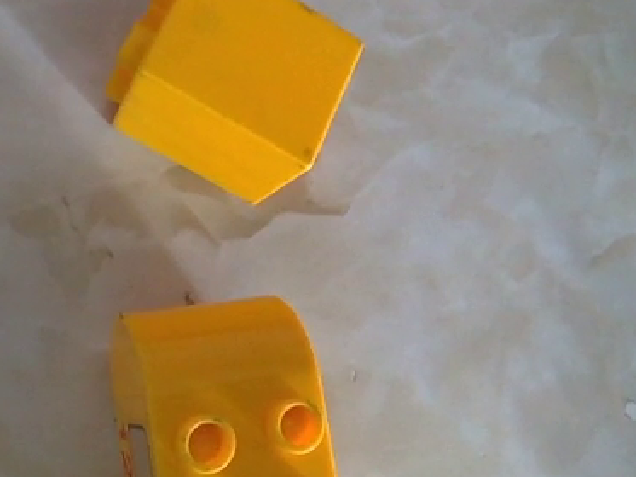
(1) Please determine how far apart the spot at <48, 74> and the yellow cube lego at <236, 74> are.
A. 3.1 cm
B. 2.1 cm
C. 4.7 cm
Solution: C. 4.7 cm
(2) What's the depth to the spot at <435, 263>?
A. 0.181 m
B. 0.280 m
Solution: A. 0.181 m
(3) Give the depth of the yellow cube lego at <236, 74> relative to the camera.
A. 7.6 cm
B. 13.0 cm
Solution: B. 13.0 cm
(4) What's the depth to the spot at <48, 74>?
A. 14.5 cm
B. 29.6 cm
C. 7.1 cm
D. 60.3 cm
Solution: A. 14.5 cm
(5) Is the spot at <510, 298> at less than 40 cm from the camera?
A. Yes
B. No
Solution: A. Yes
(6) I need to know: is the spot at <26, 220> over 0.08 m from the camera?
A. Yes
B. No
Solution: A. Yes
